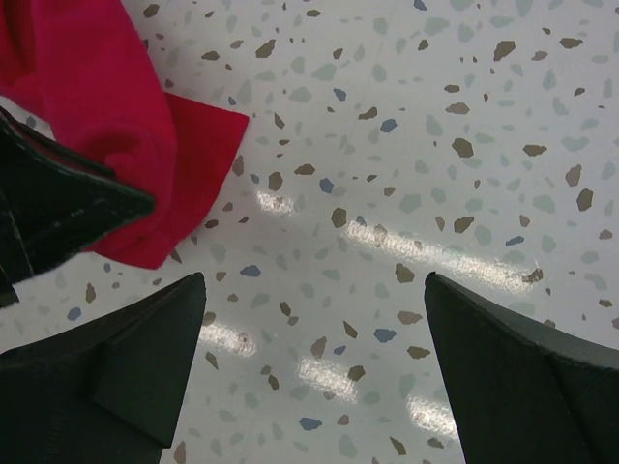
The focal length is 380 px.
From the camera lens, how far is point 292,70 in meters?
0.376

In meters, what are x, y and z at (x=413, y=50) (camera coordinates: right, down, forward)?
(0.092, -0.180, 0.363)

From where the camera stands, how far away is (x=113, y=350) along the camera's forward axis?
0.083 meters

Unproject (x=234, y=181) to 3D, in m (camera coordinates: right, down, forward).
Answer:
(-0.080, -0.055, 0.370)

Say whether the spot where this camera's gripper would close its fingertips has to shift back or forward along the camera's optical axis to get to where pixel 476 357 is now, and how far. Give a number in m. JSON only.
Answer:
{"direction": "back", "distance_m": 0.047}

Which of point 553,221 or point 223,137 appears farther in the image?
point 223,137

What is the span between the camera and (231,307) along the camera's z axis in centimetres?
35.6

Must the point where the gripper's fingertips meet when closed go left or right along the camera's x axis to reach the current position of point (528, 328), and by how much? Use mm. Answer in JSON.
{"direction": "right", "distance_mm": 52}

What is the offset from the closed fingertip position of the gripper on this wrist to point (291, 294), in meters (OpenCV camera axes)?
(-0.022, 0.034, 0.201)

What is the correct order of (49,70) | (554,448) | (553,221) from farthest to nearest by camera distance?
(553,221), (49,70), (554,448)

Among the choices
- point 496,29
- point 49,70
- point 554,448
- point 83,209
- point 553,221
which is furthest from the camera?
point 496,29

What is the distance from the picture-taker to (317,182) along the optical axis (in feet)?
1.179

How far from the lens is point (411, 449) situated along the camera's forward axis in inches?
12.67

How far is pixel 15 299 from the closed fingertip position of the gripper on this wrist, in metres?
0.136

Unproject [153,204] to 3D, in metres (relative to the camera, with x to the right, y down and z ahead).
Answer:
(-0.102, -0.021, 0.236)

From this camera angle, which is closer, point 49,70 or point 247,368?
point 49,70

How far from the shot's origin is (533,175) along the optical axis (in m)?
0.335

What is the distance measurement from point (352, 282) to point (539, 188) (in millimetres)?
185

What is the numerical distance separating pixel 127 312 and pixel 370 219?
26.9cm

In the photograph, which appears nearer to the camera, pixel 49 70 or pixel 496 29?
pixel 49 70

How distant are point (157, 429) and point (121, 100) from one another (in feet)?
0.764

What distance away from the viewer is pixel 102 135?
0.787 ft

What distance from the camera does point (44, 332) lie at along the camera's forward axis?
0.378m

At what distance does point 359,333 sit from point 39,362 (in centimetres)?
29.4

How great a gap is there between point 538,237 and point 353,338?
18.4cm

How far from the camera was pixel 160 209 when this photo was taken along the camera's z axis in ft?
0.822

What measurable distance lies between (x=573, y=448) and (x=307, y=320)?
28.7 cm
